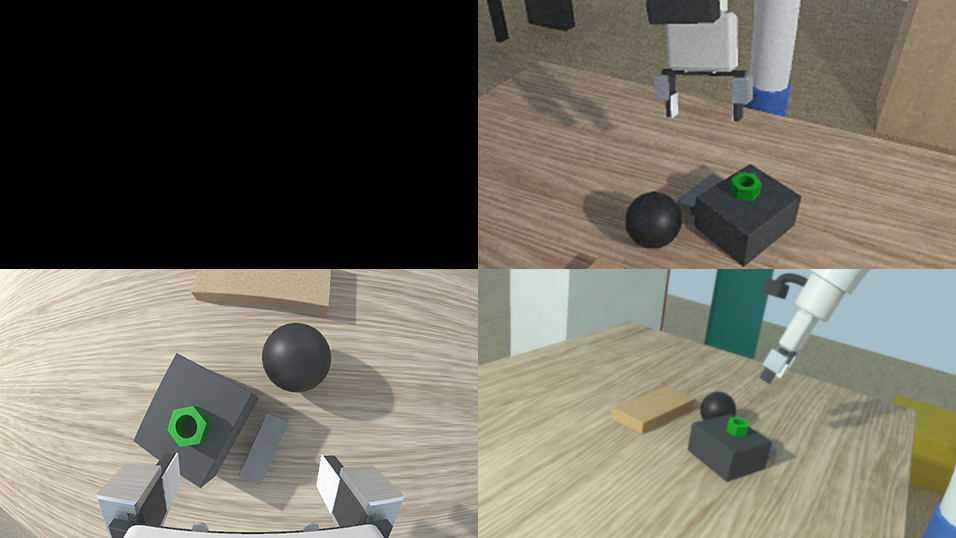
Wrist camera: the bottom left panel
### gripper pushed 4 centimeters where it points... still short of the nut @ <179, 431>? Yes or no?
yes

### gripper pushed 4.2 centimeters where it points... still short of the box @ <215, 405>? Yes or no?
yes

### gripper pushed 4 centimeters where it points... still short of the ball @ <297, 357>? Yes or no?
yes

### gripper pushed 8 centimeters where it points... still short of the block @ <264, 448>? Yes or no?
yes

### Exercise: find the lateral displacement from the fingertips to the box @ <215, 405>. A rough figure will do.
3 centimeters to the left

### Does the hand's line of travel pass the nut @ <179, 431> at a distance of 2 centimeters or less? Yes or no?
no

